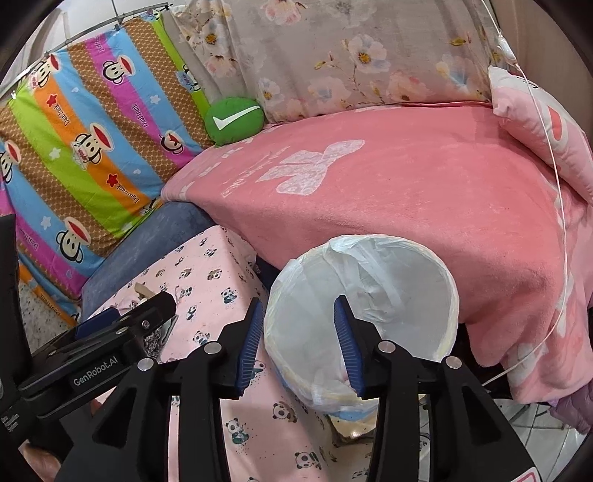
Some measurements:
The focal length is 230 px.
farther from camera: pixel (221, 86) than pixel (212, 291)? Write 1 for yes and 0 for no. 1
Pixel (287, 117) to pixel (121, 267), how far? 107.8 cm.
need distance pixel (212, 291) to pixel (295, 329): 17.1 cm.
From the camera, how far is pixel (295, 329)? 33.6 cm.
